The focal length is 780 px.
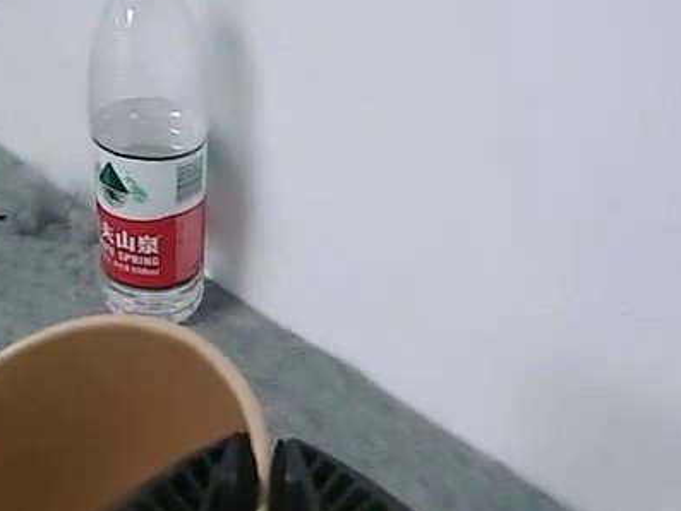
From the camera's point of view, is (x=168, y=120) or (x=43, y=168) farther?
(x=43, y=168)

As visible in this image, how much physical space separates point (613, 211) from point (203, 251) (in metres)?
0.23

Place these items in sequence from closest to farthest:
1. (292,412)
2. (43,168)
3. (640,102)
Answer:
(640,102), (292,412), (43,168)

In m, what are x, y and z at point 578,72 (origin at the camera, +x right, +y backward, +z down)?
(0.095, -0.324, -0.073)

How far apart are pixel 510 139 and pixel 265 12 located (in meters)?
0.14

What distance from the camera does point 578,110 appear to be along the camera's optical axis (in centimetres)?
33.0

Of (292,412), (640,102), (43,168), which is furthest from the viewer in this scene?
(43,168)

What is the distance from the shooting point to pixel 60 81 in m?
0.52

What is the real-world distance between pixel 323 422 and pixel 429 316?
8.4 cm

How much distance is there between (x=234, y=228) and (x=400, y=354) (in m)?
0.13

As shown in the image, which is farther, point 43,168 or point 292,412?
point 43,168

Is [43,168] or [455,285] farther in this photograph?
[43,168]

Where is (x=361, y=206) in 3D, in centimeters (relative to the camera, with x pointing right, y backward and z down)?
(1.1, -41.9, -2.6)

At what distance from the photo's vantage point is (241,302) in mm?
499

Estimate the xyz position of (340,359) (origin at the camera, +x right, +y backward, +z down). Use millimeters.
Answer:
(0, -475, 64)

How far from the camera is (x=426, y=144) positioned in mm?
379

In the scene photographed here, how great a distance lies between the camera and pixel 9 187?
549 millimetres

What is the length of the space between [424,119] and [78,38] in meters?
0.24

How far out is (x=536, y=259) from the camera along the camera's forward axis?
37.4 centimetres

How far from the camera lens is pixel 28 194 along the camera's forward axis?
0.55 m

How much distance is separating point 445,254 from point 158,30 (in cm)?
17.9

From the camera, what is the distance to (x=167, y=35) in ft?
1.24

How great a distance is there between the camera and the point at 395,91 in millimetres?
376
